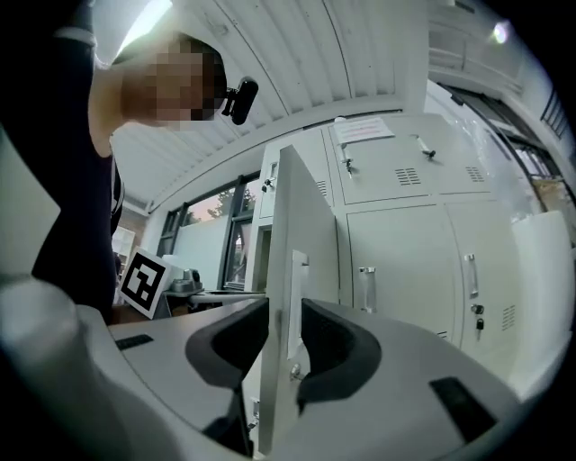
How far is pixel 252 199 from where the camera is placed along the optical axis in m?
1.70

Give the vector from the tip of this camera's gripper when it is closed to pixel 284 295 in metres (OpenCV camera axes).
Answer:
(0.006, 0.001, 0.003)

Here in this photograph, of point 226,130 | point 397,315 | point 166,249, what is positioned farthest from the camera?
point 166,249

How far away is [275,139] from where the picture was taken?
4.458 ft

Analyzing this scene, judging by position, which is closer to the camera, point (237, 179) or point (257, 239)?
point (257, 239)

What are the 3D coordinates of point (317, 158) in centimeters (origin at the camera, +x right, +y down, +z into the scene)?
(11.6, -27.6, 46.1)

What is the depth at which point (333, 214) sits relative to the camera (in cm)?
34.4

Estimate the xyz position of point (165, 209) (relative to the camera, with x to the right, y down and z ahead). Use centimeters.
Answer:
(-306.8, -59.2, 277.1)

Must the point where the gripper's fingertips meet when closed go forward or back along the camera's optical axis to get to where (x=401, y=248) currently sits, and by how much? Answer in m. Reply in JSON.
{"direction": "forward", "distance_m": 0.158}

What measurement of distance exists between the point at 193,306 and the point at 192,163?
262.4cm

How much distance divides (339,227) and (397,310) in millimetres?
245

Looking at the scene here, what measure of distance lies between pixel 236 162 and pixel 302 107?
105.2 centimetres

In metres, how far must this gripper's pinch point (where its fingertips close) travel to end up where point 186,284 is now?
0.13

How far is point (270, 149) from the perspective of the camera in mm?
607

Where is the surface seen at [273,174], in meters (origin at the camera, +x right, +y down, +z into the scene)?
(-0.052, -0.239, 0.530)

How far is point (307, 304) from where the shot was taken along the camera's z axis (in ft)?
0.31

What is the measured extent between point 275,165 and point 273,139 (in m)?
1.14

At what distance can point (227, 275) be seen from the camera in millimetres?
1370

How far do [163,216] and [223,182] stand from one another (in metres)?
2.26

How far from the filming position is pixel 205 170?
180.8cm

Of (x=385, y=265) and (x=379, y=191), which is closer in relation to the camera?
(x=385, y=265)

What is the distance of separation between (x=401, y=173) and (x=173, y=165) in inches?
116.92

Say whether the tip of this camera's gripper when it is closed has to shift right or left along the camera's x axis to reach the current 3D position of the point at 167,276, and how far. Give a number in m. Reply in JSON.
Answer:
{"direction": "left", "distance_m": 0.123}

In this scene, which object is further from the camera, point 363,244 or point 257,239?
point 257,239

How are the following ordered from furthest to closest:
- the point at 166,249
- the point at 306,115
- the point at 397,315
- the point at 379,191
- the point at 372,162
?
the point at 166,249 > the point at 306,115 > the point at 372,162 > the point at 379,191 > the point at 397,315

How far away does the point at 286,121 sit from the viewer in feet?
4.22

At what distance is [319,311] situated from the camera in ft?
0.27
